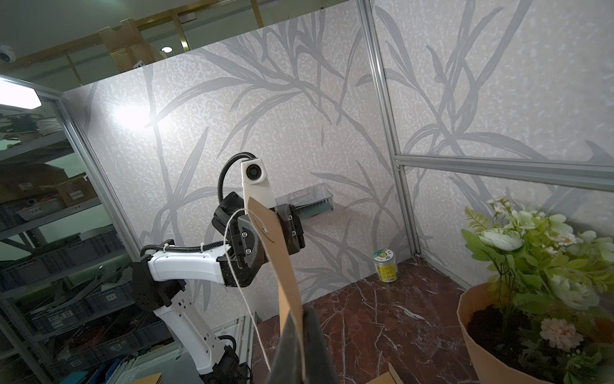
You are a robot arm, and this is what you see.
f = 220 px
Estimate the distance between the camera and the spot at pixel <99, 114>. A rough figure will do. 27 in.
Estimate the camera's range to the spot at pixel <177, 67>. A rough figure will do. 28 in.
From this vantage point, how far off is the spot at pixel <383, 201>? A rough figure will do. 35 in.
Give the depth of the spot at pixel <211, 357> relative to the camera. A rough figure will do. 20 in.
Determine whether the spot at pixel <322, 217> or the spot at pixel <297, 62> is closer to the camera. The spot at pixel <297, 62>.
